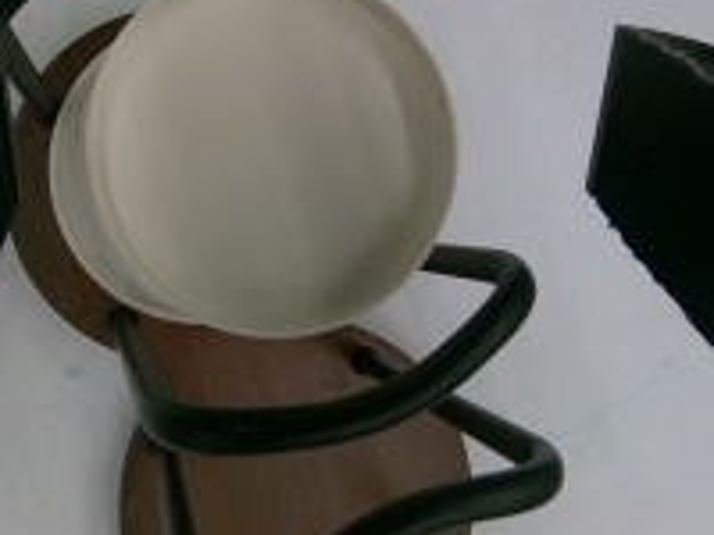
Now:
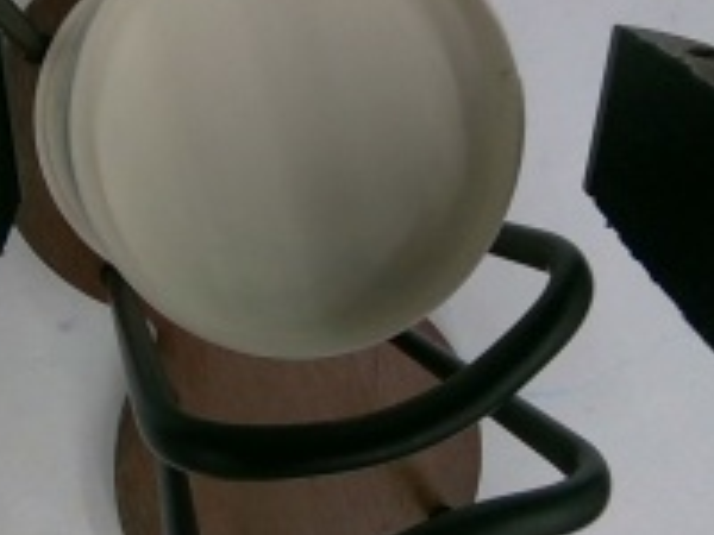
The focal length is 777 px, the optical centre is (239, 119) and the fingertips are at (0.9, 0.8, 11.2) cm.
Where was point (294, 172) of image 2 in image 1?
[272, 185]
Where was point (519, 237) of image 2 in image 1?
[472, 256]
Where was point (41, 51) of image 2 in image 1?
[53, 114]
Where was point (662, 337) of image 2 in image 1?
[645, 381]
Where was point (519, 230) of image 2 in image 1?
[472, 250]
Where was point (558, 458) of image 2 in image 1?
[515, 454]
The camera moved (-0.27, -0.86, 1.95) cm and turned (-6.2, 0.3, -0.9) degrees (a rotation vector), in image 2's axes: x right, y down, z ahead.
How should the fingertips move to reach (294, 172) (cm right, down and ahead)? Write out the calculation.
Match in image 1: (272, 185)
Lens distortion: small
Corrected for the turn = (272, 185) rotated by (6.2, -0.3, 0.9) degrees = (267, 101)
Disparity in y = 101 - 172 = -71 px
Pixels from centre = 101 - 119 = -18 px
Depth = (focal length · move down - pixels from centre · move ahead) / disparity = (777 · (-0.86) - (-18) · 1.95) / (-71) = (-668.22 - (-35.1)) / (-71) = -633.12 / (-71) = 8.9 cm
Right of the camera = (x - centre x) · depth / focal length = (294 - 239) · 8.9 / 777 = 0.6 cm
Down from the camera = (y - centre y) · depth / focal length = (172 - 119) · 8.9 / 777 = 0.6 cm
From the fingertips = (right, down, depth) - fingertips = (0.6, 0.6, 8.9) - (0.9, 0.8, 11.2) = (-0.3, -0.2, -2.3) cm
If I closed now, would that point be between the fingertips? yes
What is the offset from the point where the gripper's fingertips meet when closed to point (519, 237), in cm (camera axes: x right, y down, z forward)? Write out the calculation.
Match in image 1: (472, 256)
Lens distortion: small
Corrected for the turn = (472, 256) rotated by (6.2, -0.3, 0.9) degrees = (463, 174)
Disparity in y = 174 - 237 = -63 px
Pixels from centre = 174 - 119 = 55 px
Depth = (focal length · move down - pixels from centre · move ahead) / disparity = (777 · (-0.86) - 55 · 1.95) / (-63) = (-668.22 - 107.25) / (-63) = -775.47 / (-63) = 12.3 cm
Right of the camera = (x - centre x) · depth / focal length = (519 - 239) · 12.3 / 777 = 4.4 cm
Down from the camera = (y - centre y) · depth / focal length = (237 - 119) · 12.3 / 777 = 1.9 cm
From the fingertips = (right, down, depth) - fingertips = (4.4, 1.9, 12.3) - (0.9, 0.8, 11.2) = (3.5, 1.1, 1.1) cm
If I closed now, would that point be between the fingertips? maybe
